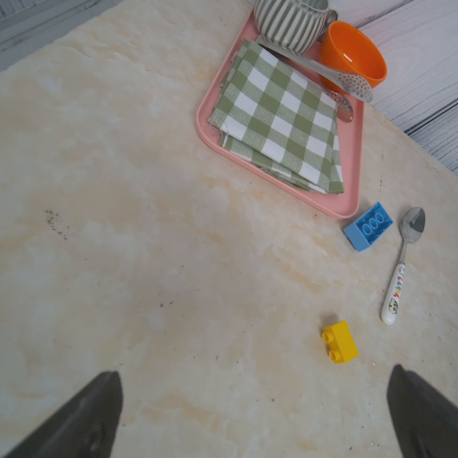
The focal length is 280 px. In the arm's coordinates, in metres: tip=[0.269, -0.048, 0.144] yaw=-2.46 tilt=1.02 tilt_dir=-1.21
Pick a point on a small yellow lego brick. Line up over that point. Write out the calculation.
Small yellow lego brick: at (336, 336)
Going straight down, the gripper lands at: (162, 377)
Error right in the picture: about 0.151 m
Error up in the picture: about 0.031 m
Picture right, in the arm's axes = (cos(yaw), sin(yaw)) = (cos(-2.46), sin(-2.46)) = (-0.777, -0.630)
Picture up, in the arm's axes = (-sin(yaw), cos(yaw)) = (0.630, -0.777)
Move = error right * picture right + error up * picture up = 0.151 * (-0.777, -0.630) + 0.031 * (0.630, -0.777) = (-0.098, -0.119) m
Target = tip + move = (0.269, -0.048) + (-0.098, -0.119) = (0.171, -0.167) m
Distance to move = sqrt((-0.098)^2 + (-0.119)^2) = 0.154 m
Already lined up (within 0.02 m)? 0.154 >= 0.02, so no
